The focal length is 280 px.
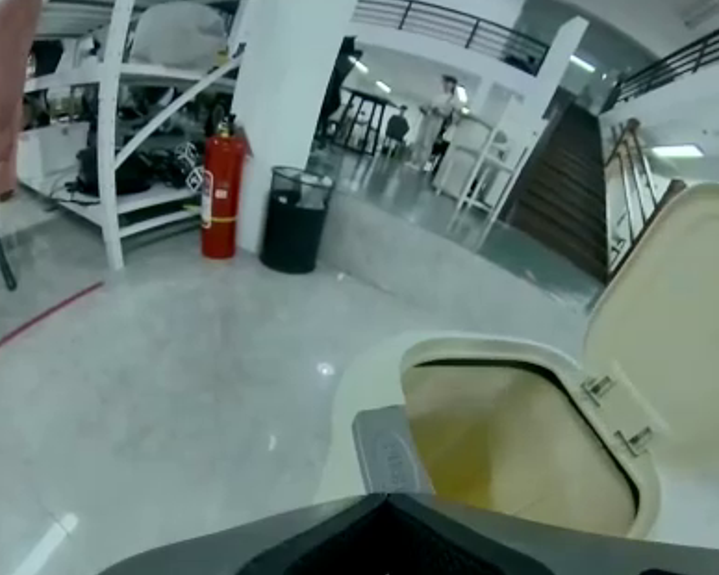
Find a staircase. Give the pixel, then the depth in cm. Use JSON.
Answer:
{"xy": [569, 180], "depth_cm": 292.9}

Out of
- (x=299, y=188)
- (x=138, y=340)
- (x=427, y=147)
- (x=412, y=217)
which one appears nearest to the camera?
(x=138, y=340)

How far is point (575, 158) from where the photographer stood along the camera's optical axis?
127.75 inches

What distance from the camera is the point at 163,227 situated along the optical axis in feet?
3.405

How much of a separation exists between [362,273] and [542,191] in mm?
2669

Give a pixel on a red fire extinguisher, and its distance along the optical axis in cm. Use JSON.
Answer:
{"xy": [219, 191], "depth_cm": 89.3}

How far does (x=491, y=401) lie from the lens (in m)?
0.280

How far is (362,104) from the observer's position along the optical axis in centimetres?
357.0

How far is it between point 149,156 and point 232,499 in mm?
1211

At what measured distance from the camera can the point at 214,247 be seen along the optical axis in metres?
0.970

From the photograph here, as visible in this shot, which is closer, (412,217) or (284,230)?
(284,230)

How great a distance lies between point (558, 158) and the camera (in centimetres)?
314.7

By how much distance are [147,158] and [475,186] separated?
2.222m

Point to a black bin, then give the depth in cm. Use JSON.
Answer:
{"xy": [297, 217], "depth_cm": 97.5}

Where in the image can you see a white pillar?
(315, 36)

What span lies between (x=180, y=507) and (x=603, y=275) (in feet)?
10.975

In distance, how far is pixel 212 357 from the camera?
2.015 ft

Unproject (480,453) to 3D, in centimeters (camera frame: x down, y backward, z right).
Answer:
(21.4, -30.5, 16.2)

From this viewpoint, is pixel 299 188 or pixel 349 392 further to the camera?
pixel 299 188

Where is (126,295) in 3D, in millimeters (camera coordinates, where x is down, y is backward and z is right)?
(-11, -702, -669)

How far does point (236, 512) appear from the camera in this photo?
339mm
